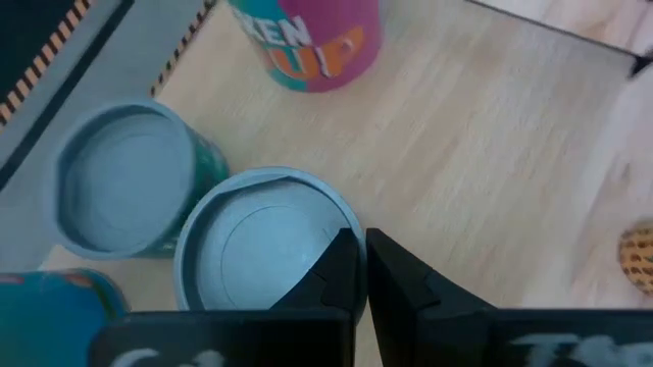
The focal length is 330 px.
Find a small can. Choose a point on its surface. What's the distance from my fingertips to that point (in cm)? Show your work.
Where the fingertips would meet: at (360, 245), depth ≈ 11.0 cm
Small can: at (139, 167), depth ≈ 13.0 cm
Forward = object depth - fingertip depth = 13.0 - 11.0 = 2.0 cm
Right of the fingertips ≈ -8.5 cm
Down from the fingertips ≈ -2.7 cm
Distance = √(forward² + right² + down²) = √(2.0² + (-8.5)² + (-2.7)²) = 9.1 cm
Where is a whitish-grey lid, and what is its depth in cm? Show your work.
Location: (263, 224)
Edges: (175, 271), (347, 205)
Apparent span = √((347 - 175)² + (271 - 205)²) = 184 px
Physical span ≈ 6.3 cm
Distance from the camera = focal length × physical span / apparent span = 330 × 6.3 / 184 = 11.3 cm
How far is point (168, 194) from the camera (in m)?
0.123
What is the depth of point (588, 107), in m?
0.136
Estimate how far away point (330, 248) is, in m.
0.089
